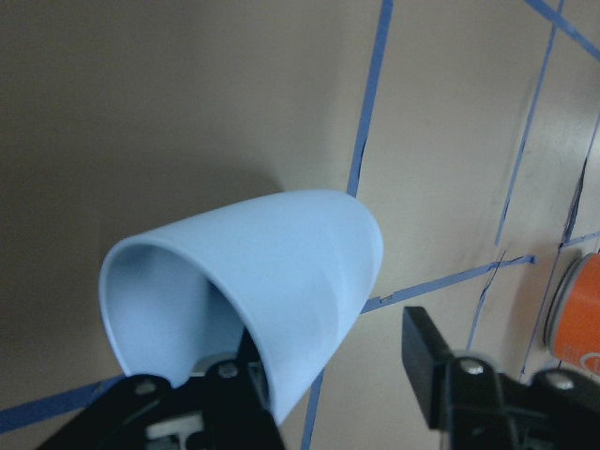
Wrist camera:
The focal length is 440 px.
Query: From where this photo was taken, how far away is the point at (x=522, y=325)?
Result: 592 millimetres
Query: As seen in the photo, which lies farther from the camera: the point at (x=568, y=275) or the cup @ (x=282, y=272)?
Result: the point at (x=568, y=275)
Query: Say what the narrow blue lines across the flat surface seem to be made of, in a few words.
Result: Adhesive tape
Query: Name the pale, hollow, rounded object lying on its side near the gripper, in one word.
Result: Cup
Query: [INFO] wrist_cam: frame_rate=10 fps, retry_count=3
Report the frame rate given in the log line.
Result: 10 fps
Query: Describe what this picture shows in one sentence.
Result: A light blue cup lies on its side by the dark fingers of a gripper, on a brownish surface marked with blue tape, with an orange-red round object at the right edge.
